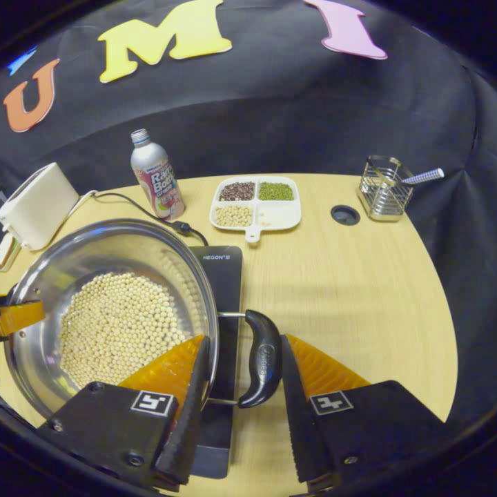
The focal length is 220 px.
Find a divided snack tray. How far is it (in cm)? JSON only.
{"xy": [274, 212], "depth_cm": 37.6}
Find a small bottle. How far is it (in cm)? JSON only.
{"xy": [151, 166], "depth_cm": 31.9}
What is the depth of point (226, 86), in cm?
38.9
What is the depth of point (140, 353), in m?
0.179
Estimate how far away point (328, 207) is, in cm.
38.3
